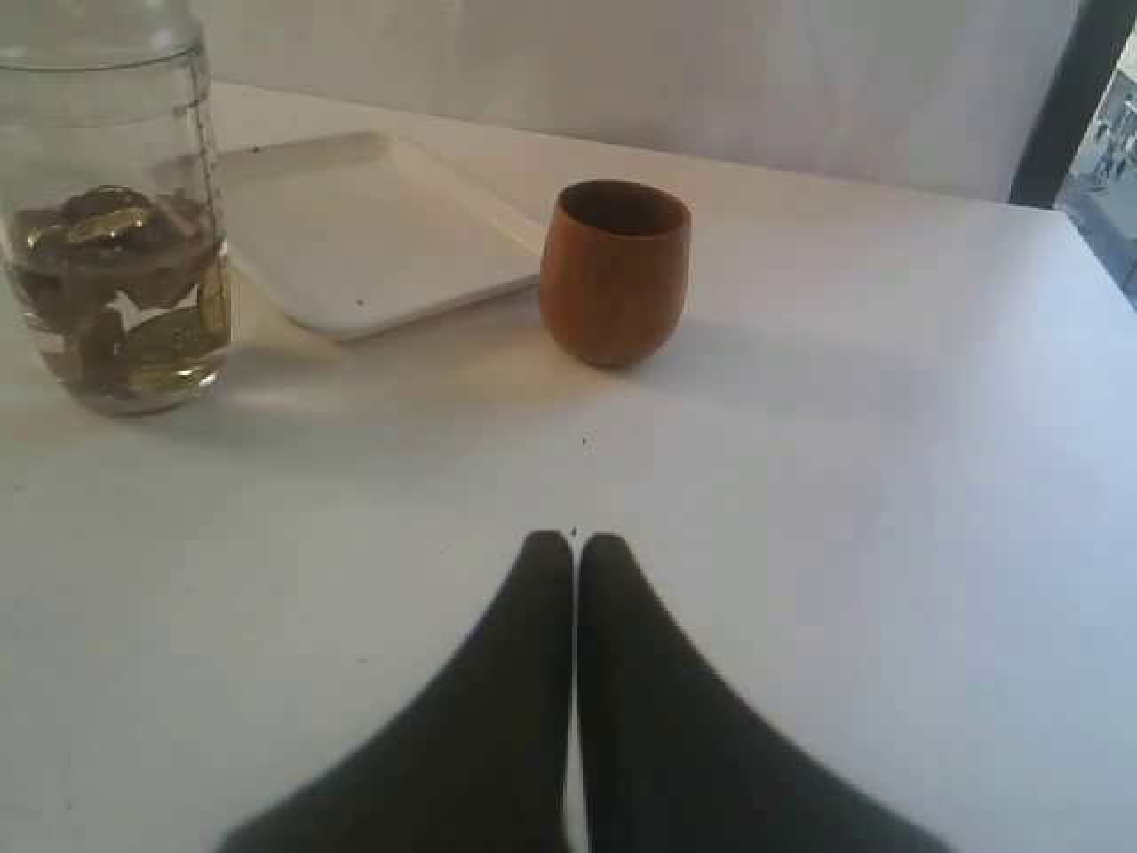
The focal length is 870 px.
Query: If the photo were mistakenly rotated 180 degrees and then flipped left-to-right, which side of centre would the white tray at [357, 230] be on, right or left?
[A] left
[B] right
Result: A
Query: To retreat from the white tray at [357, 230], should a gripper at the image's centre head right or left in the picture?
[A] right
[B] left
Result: A
